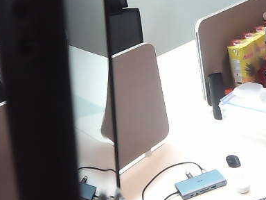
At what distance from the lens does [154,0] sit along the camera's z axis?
123.00 inches

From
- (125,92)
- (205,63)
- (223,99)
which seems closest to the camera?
(125,92)

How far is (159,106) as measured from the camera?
0.979 metres

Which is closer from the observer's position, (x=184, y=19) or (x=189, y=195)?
(x=189, y=195)

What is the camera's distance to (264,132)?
35.68 inches

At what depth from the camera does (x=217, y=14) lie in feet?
3.502

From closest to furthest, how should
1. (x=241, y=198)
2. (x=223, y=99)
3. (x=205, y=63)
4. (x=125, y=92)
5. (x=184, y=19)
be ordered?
(x=241, y=198), (x=125, y=92), (x=223, y=99), (x=205, y=63), (x=184, y=19)

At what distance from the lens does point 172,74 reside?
1.617 meters

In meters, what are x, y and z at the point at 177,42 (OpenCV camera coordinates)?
(0.451, -0.577, 3.143)

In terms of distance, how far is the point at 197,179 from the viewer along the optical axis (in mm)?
837

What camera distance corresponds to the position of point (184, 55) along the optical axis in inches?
73.74

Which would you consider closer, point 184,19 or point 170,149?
point 170,149

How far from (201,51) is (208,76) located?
0.095 metres

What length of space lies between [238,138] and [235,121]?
0.055m

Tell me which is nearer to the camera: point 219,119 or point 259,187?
point 259,187

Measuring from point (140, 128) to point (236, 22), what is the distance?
550 millimetres

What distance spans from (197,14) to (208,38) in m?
1.879

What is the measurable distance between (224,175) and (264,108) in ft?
0.722

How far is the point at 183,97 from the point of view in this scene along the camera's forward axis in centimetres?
134.3

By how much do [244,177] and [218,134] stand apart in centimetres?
24.2

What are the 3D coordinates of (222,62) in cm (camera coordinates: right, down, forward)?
(32.2, -13.3, 112.7)

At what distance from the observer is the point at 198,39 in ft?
3.391

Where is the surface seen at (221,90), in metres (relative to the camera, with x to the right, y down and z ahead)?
(0.303, -0.035, 1.083)
